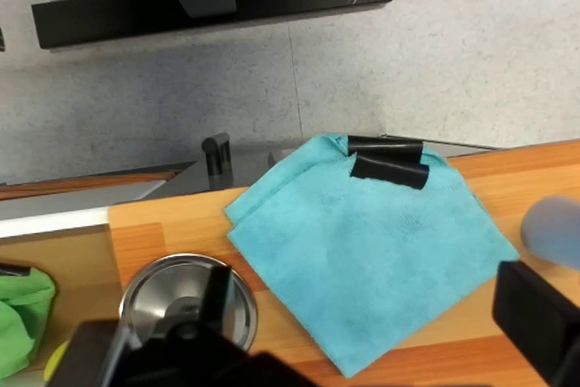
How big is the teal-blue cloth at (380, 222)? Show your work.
Real span: about 15.5 cm
Opposite edges: (278, 298), (454, 169)
Span in the image = sqrt((454 - 278)^2 + (298 - 169)^2) = 218 px
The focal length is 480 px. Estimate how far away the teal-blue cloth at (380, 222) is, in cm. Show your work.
Distance = focal length * real span / span in the image = 480 * 15.5 / 218 = 34.1 cm
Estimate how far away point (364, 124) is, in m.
0.900
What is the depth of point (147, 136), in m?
0.888
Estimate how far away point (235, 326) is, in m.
0.358
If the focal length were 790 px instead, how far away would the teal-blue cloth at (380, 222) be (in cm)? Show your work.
Distance = focal length * real span / span in the image = 790 * 15.5 / 218 = 56.2 cm
